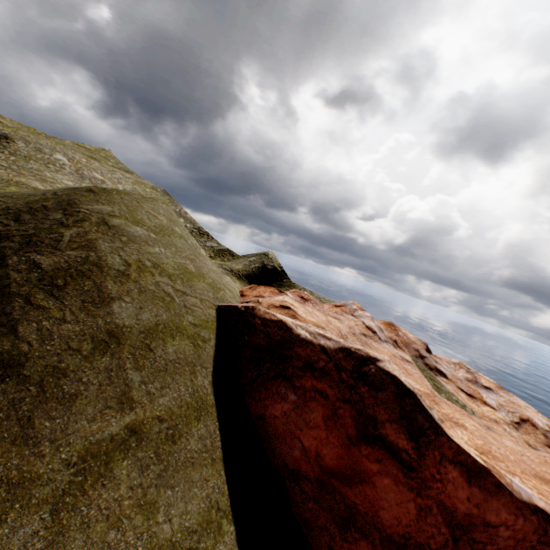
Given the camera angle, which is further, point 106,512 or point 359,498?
point 359,498

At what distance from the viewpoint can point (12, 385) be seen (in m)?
8.77

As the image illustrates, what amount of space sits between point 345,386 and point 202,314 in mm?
8282

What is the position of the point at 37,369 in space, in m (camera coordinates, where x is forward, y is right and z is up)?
(9.31, -7.98, -3.18)

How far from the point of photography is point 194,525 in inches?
375

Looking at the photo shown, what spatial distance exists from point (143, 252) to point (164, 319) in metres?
4.12

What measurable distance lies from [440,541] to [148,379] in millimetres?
12857

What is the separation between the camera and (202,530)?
9.62 metres

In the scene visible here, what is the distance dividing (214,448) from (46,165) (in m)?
40.1

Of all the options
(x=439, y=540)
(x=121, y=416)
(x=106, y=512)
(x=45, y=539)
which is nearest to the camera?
(x=45, y=539)

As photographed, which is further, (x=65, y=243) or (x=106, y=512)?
(x=65, y=243)

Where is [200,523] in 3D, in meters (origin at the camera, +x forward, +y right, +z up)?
(9.69, -2.60, -8.64)

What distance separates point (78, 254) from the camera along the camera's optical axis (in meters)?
12.7

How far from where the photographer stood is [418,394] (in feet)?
43.1

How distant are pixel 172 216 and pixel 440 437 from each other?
19709mm

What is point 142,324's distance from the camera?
12.4 meters

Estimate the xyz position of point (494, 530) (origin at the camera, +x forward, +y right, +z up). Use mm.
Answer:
(10868, 8503, -9898)

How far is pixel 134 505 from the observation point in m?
8.82

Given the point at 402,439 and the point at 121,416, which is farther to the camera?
the point at 402,439

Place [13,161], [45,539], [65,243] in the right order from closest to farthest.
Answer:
1. [45,539]
2. [65,243]
3. [13,161]

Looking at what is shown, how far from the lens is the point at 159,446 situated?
10.2m

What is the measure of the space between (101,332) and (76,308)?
1.43 meters

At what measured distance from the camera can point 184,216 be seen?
4975cm
